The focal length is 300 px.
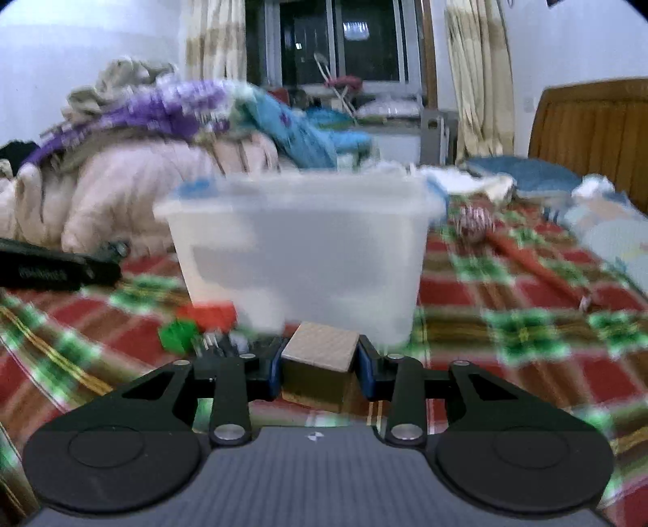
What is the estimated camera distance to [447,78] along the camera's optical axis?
1650 millimetres

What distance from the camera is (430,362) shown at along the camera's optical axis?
25.2cm

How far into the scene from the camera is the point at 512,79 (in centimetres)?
146.1

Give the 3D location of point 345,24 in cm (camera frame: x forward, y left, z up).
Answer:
(209.7, -23.5, 229.0)

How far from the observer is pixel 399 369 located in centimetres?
8.8

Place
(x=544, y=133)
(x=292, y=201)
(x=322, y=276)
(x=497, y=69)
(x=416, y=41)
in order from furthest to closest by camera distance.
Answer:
(x=416, y=41) → (x=497, y=69) → (x=544, y=133) → (x=322, y=276) → (x=292, y=201)

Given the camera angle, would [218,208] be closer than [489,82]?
Yes

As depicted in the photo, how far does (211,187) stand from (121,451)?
357 millimetres

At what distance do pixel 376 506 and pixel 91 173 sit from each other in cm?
63.7

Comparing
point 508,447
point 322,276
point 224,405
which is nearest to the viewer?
point 508,447

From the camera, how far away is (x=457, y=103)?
64.41 inches

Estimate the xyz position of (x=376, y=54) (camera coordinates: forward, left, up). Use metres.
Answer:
(2.184, -0.514, 1.961)

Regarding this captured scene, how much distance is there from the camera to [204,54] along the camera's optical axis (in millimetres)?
1767

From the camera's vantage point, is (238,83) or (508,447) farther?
(238,83)

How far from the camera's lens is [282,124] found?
61.3 cm

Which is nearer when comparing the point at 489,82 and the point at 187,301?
the point at 187,301

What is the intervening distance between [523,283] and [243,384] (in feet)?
1.39

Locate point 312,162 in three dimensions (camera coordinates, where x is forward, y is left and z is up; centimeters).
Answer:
(68.3, 1.8, 25.8)

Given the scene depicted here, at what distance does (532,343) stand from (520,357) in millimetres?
31

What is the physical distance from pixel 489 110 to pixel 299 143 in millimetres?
1702

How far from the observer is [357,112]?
206.6 centimetres

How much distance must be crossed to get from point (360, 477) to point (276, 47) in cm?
316.6

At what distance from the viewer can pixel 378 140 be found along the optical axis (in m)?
2.05
